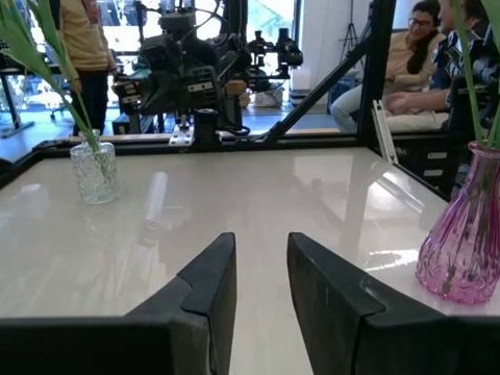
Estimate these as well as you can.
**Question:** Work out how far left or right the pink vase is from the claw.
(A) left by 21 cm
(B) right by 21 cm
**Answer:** B

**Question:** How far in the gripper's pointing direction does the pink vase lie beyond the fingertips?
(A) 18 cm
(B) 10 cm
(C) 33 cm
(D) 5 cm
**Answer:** A

